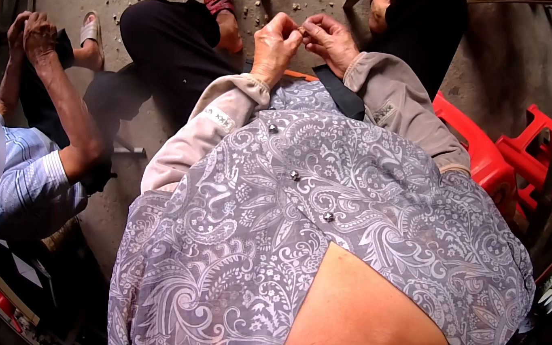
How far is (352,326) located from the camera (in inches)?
5.47

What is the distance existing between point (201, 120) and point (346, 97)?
0.216 m

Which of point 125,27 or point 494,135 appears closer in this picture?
point 125,27

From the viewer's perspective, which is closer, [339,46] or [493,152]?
[339,46]

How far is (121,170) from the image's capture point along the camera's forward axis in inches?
41.00

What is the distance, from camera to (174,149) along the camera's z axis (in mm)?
328

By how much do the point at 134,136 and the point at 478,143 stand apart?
1.257 m

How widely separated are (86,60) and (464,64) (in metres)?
1.472

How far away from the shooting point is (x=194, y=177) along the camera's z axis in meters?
0.222

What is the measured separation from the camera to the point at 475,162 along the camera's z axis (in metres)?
0.493

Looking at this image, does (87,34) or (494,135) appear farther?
(494,135)

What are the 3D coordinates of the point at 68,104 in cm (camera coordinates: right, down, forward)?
(-43.3, -12.1, 37.0)

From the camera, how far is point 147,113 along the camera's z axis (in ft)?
2.910

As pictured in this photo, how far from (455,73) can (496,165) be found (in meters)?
0.481

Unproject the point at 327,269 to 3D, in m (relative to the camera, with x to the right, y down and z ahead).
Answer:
(0.038, 0.074, 0.175)

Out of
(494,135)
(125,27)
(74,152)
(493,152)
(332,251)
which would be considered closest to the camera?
(332,251)

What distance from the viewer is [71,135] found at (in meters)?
0.384

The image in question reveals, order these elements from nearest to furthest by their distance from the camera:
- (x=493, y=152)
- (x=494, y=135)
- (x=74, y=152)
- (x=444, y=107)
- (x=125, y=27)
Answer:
(x=125, y=27), (x=74, y=152), (x=493, y=152), (x=444, y=107), (x=494, y=135)

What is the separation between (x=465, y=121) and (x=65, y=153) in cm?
104.0

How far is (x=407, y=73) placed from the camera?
1.122 ft

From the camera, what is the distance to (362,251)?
0.182 metres

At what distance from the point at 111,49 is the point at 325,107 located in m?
0.961

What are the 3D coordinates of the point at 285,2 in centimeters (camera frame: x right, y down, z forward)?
(2.9, -54.0, 66.4)
